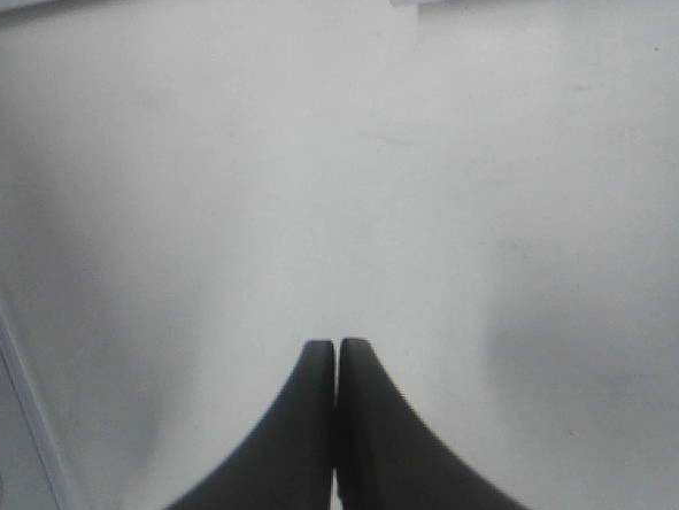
From this vantage point, how far off is the point at (430, 505), in cm? 6.5cm
Need the farther of the point at (661, 194) and the point at (416, 466) from the camera. the point at (661, 194)
please estimate depth for the point at (439, 97)
Give it in cm. 21.8cm
How far away does the point at (278, 493) sit from the point where this was shot, in cm? 6.7cm
